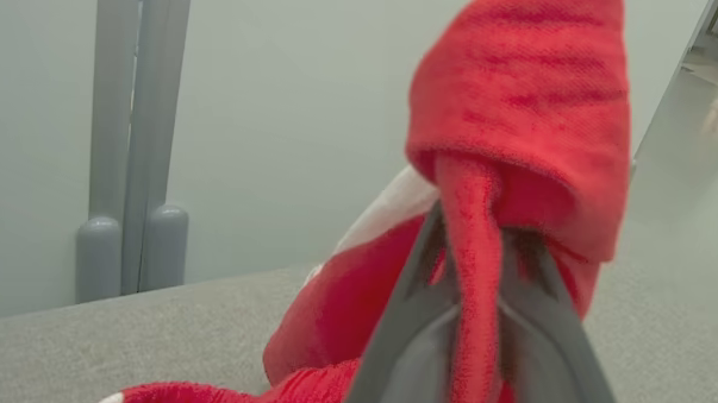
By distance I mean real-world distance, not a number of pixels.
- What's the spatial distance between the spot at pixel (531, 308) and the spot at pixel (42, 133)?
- approx. 559 millimetres
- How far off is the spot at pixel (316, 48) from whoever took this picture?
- approx. 642 millimetres
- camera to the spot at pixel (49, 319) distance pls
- approx. 334 millimetres
